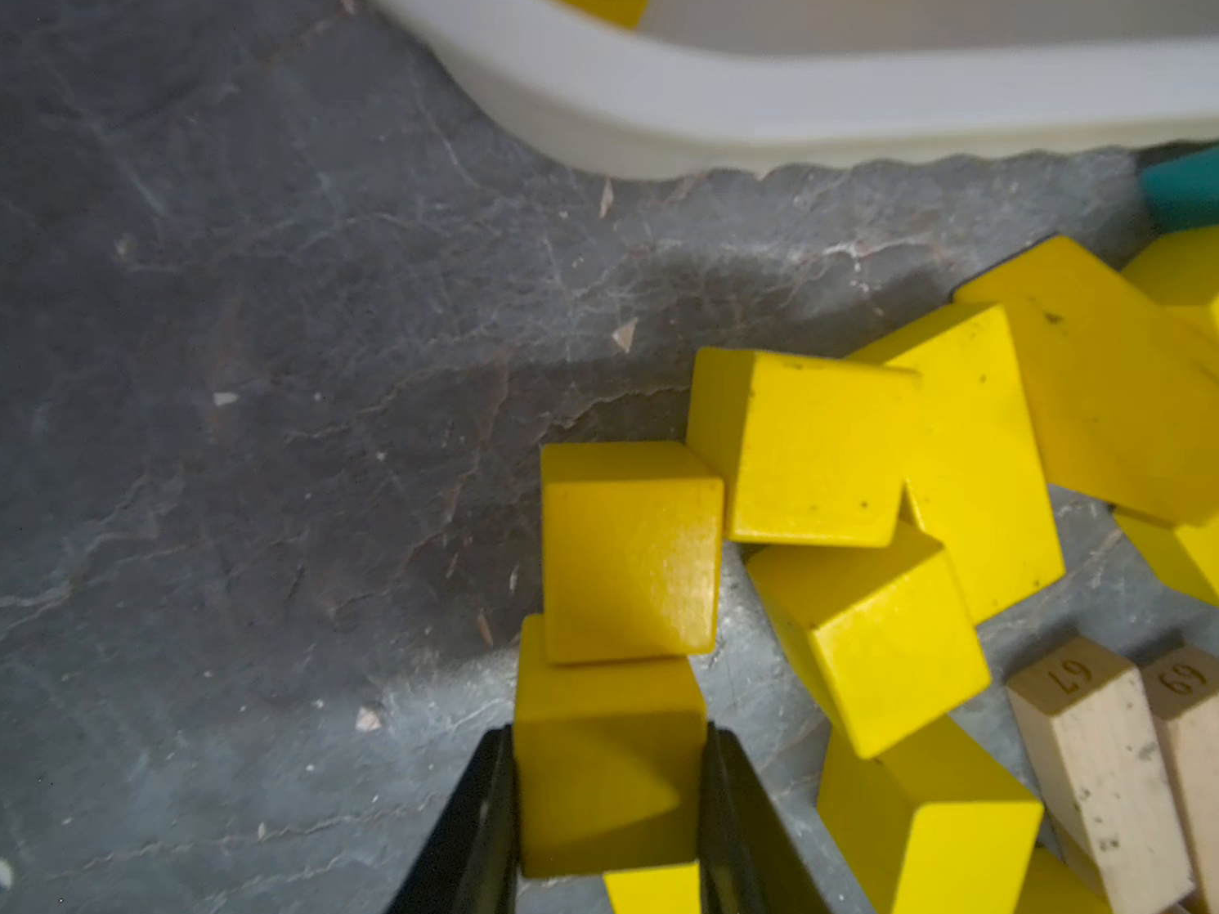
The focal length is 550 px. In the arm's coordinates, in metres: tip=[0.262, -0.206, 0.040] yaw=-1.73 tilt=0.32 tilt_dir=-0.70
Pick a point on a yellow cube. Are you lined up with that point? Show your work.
Yellow cube: at (607, 786)
Spot straight below the gripper: (604, 764)
Offset right in the image: about -0.002 m
Offset up in the image: about 0.007 m, after correcting for the viewing angle (in raw pixels, the point is below the landing spot)
Image right, in the arm's axes = (cos(yaw), sin(yaw)) = (cos(-1.73), sin(-1.73)) = (-0.159, -0.987)
Image up, in the arm's axes = (-sin(yaw), cos(yaw)) = (0.987, -0.159)
Move = offset right * image right + offset up * image up = -0.002 * (-0.159, -0.987) + 0.007 * (0.987, -0.159) = (0.007, 0.001) m
Goal = tip + move = (0.262, -0.206) + (0.007, 0.001) = (0.269, -0.205) m
Length of the move = sqrt(0.007^2 + 0.001^2) = 0.007 m
Lined up (within 0.02 m)? 0.007 < 0.02, so yes
